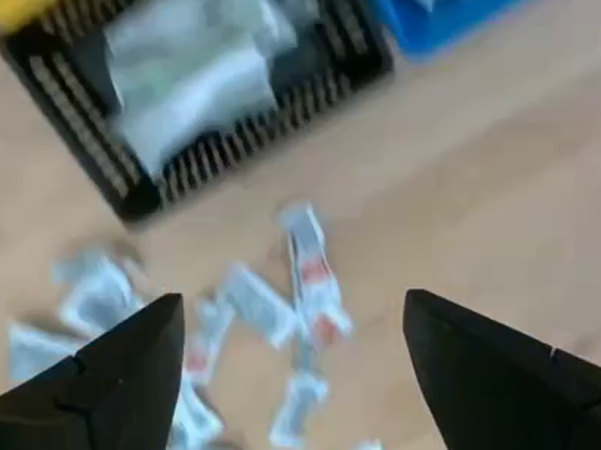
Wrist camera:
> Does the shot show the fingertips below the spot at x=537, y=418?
No.
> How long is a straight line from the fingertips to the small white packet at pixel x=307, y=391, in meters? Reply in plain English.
It's 0.258 m.
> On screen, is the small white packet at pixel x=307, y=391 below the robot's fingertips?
Yes.
